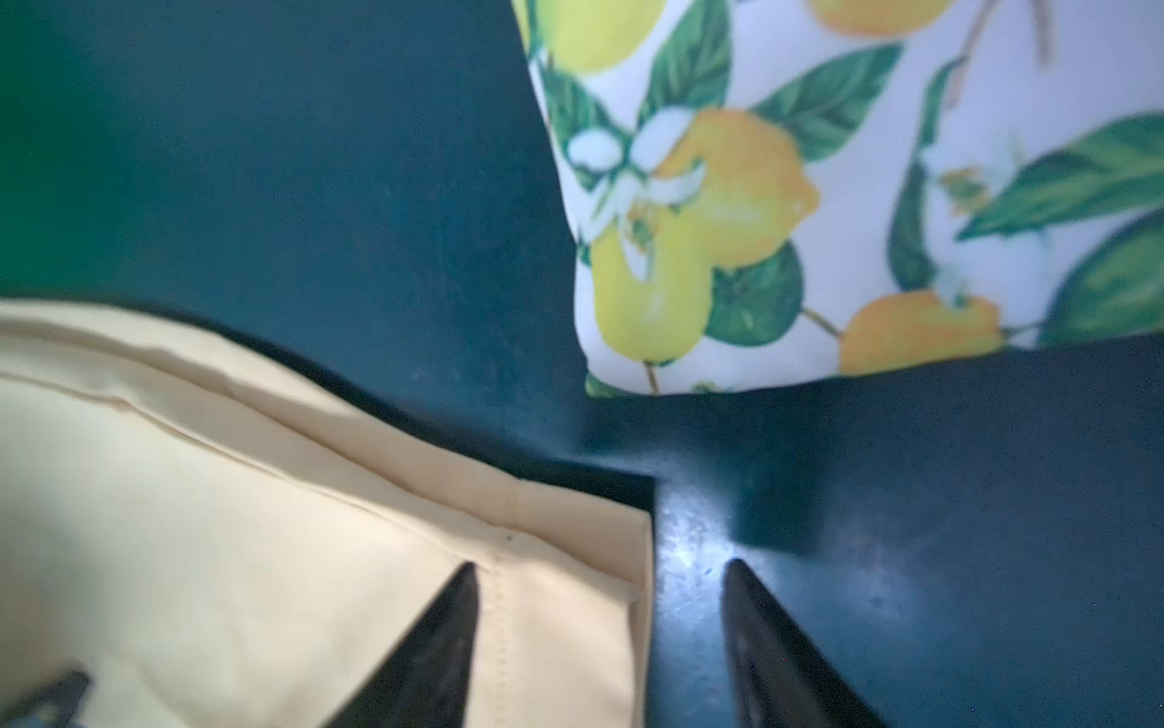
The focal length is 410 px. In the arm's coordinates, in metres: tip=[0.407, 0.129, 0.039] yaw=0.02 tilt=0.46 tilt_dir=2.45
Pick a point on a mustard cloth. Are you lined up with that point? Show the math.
Mustard cloth: pixel (236, 534)
Where the gripper would land: (614, 540)
Gap right in the image ≈ -0.151 m
Gap up in the image ≈ -0.026 m
Image right, in the arm's axes = (cos(yaw), sin(yaw)) = (cos(0.02), sin(0.02)) = (1.000, 0.020)
Image up, in the arm's axes = (-sin(yaw), cos(yaw)) = (-0.020, 1.000)
Move = gap right × image right + gap up × image up = -0.151 × (1.000, 0.020) + (-0.026) × (-0.020, 1.000) = (-0.150, -0.029) m
Goal = tip + move = (0.407, 0.129) + (-0.150, -0.029) = (0.257, 0.100) m
Distance to move = √((-0.150)² + (-0.029)²) = 0.153 m
Lined up (within 0.02 m)? 0.153 ≥ 0.02, so no
